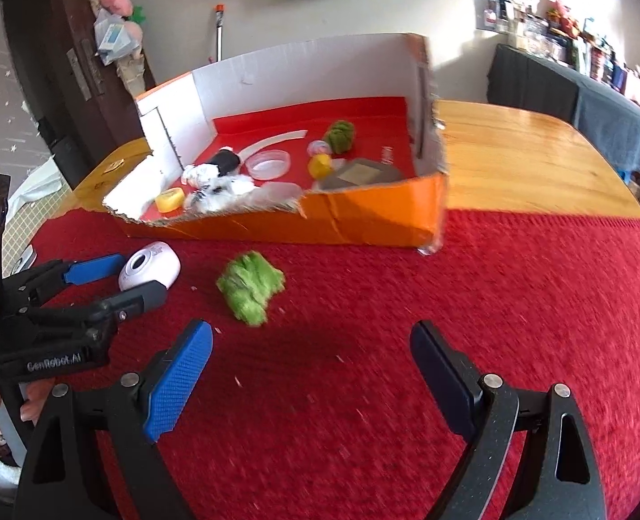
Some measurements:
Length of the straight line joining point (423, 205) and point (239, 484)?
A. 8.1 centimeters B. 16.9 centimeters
B
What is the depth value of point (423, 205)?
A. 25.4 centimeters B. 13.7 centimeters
B
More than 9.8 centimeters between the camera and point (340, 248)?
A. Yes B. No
A
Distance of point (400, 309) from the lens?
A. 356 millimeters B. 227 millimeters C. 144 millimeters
C
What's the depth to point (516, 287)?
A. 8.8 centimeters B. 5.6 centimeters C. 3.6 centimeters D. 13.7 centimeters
D
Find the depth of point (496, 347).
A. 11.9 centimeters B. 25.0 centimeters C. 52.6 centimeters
A
